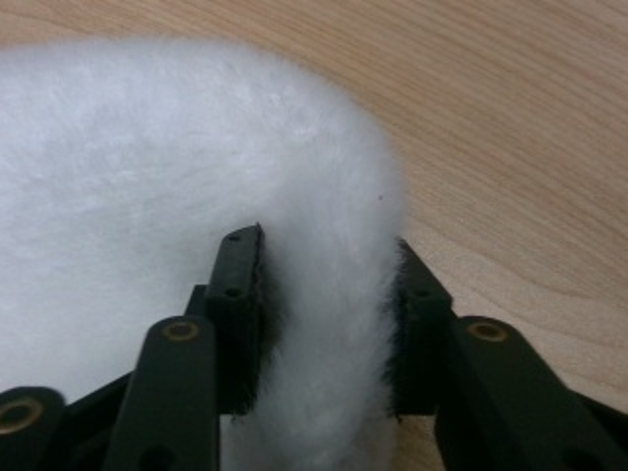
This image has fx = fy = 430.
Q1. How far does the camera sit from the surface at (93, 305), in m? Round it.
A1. About 0.10 metres

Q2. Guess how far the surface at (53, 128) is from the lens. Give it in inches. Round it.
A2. About 4 inches

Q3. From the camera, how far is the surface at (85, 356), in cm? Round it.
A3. About 9 centimetres

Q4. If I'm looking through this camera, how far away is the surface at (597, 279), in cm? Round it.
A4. About 11 centimetres

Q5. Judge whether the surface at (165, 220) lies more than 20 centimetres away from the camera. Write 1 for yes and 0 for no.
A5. 0

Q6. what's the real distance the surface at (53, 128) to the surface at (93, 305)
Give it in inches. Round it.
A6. About 2 inches

